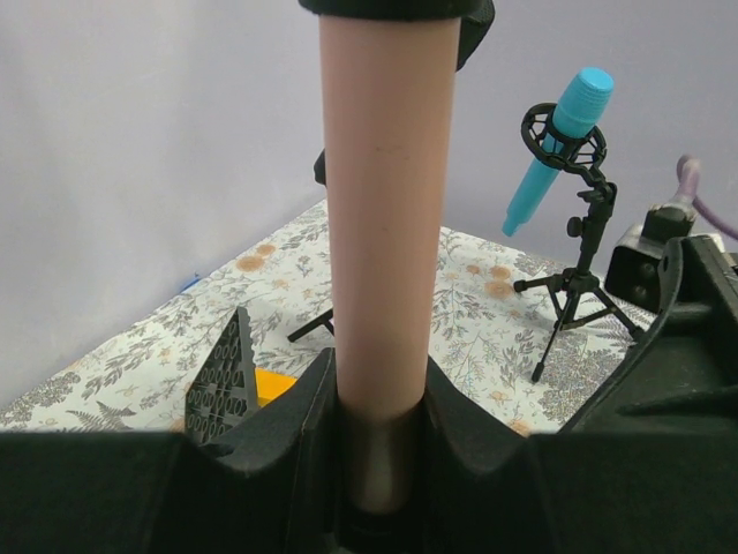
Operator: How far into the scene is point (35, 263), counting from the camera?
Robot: 19.8 inches
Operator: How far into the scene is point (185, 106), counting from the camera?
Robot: 23.3 inches
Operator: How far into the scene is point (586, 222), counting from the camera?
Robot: 20.2 inches
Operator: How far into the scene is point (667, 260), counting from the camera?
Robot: 8.5 inches
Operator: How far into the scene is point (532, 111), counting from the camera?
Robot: 21.0 inches
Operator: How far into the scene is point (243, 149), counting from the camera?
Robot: 27.3 inches
